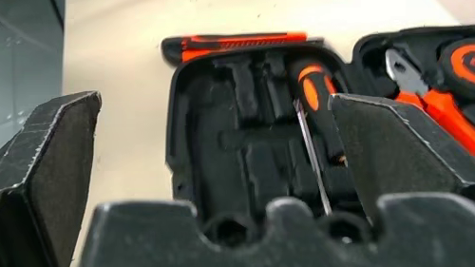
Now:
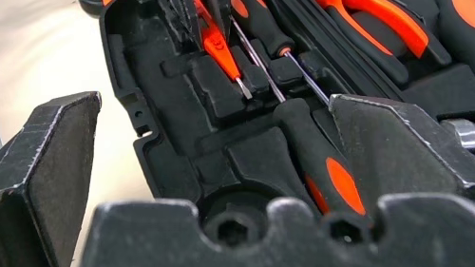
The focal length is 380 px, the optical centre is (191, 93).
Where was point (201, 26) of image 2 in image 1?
[267, 108]
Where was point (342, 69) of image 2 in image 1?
hidden
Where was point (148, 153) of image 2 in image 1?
hidden
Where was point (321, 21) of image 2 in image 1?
hidden
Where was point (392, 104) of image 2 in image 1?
on the gripper
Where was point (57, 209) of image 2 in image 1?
on the gripper
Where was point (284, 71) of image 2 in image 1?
[337, 181]
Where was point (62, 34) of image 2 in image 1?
[138, 77]
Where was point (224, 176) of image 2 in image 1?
out of view
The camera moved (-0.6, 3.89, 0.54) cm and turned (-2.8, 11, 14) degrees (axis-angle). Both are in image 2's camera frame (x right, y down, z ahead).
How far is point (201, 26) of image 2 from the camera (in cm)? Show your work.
Same point in image 1: (267, 108)
Lens distortion: small
Corrected for the turn = (267, 108) rotated by (2.8, -11, -14) degrees = (193, 80)
Disparity in y = 80 - 26 = 54 px
Pixels from centre = 80 - 93 = -13 px
Depth = (focal length * move down - pixels from centre * move ahead) / disparity = (380 * 3.89 - (-13) * 0.54) / 54 = (1478.2 - (-7.02)) / 54 = 1485.22 / 54 = 27.5 cm
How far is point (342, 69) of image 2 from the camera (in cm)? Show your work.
Same point in image 1: hidden, so can't triangulate
Depth ~ 23.6 cm
